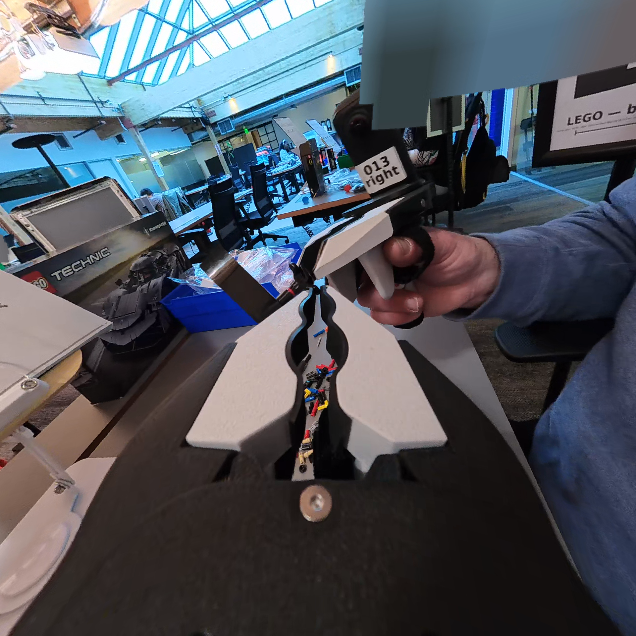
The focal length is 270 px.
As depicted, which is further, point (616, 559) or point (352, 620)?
point (616, 559)

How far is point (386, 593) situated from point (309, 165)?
1.999 meters

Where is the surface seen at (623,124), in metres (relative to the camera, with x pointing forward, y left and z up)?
(0.392, -0.448, 0.285)

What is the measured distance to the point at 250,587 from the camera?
0.131 ft

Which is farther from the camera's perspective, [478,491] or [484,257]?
[484,257]

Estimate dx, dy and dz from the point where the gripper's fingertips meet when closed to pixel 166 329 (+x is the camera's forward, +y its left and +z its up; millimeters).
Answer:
(485, 363, -43)

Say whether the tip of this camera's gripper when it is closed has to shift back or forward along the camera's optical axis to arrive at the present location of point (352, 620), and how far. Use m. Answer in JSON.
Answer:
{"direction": "back", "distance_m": 0.114}

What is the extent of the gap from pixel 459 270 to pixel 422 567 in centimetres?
23.2

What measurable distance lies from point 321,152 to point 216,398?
10.586 feet

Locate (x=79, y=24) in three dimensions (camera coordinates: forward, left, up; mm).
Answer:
(3270, 2921, 3603)

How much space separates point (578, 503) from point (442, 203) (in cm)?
200.1

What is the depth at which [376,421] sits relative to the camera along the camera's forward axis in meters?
0.068

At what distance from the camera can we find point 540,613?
3.8 cm

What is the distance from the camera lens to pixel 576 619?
0.039m

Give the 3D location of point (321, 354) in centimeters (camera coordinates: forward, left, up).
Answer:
(45.5, -0.6, -6.2)

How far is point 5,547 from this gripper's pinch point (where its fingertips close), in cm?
50.3

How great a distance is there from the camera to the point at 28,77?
3619 mm

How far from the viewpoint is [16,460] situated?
1.476 ft

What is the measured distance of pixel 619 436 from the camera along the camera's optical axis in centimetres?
19.2

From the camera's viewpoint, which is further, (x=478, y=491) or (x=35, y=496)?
(x=35, y=496)

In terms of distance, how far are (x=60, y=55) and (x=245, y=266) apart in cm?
467.6

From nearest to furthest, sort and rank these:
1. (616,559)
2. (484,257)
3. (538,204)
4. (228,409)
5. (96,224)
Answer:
(228,409) < (616,559) < (484,257) < (96,224) < (538,204)

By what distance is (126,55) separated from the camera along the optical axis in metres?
4.962

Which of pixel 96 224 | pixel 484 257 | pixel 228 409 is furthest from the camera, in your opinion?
pixel 96 224

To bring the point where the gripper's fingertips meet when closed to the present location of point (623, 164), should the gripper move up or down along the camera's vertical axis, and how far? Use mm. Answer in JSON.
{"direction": "up", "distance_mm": 223}

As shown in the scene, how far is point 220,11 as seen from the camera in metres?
4.851

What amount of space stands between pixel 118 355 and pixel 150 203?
4.589 m
